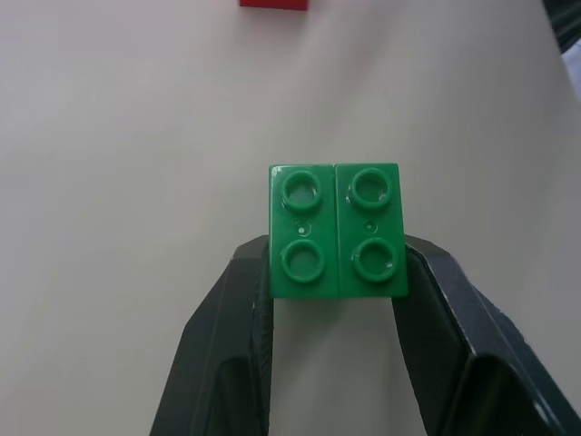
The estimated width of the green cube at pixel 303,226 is 1.6 cm.
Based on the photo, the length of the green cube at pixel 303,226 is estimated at 3.2 cm.
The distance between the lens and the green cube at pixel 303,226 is 8.6 cm.
